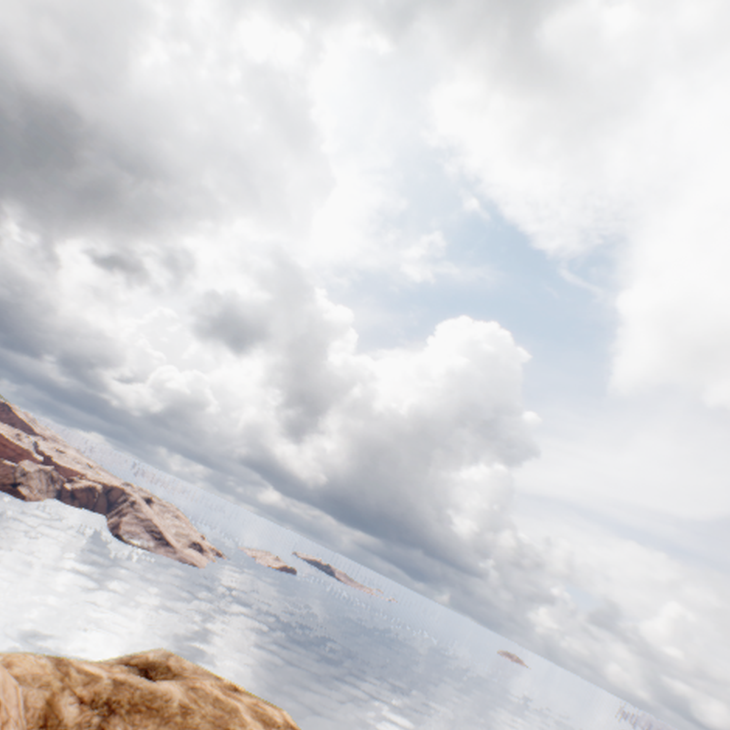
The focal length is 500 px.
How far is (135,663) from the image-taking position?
6.48 m

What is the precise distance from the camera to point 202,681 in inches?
236

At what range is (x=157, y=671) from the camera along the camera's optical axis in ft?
20.7

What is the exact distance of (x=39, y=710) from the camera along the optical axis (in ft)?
14.3

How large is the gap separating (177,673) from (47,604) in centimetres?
9054

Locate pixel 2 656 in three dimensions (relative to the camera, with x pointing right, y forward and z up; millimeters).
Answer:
(-3836, 4881, -3060)

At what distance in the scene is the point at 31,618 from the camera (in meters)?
68.0

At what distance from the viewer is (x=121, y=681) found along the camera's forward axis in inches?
207

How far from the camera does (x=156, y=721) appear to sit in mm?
4933

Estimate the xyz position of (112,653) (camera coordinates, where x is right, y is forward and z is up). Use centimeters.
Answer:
(-3770, 7006, -4248)

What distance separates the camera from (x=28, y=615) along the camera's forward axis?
224ft

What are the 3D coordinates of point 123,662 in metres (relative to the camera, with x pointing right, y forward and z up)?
(-3.34, 6.49, -4.05)

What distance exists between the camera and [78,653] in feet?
214
